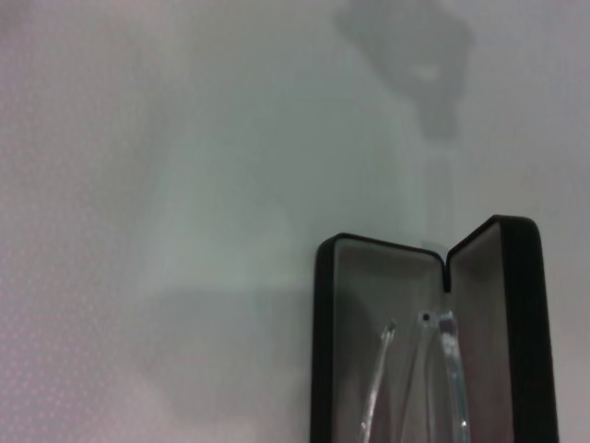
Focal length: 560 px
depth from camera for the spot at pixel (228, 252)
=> 23.6 centimeters
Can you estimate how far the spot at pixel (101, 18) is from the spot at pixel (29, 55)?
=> 3.6 centimeters
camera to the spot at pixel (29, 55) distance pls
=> 21.7 centimeters
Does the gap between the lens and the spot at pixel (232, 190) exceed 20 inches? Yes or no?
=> no
